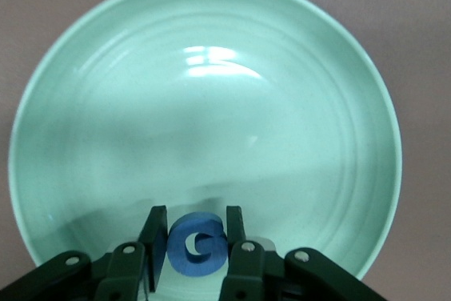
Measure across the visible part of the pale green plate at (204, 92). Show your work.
Real size ≈ 18.6 cm
Edge pixels: (17, 113), (398, 130)
Size in pixels = √((398 − 17)² + (130 − 113)²) = 381 px
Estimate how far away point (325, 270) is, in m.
0.101
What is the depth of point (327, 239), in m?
0.176
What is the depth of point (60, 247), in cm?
16.3
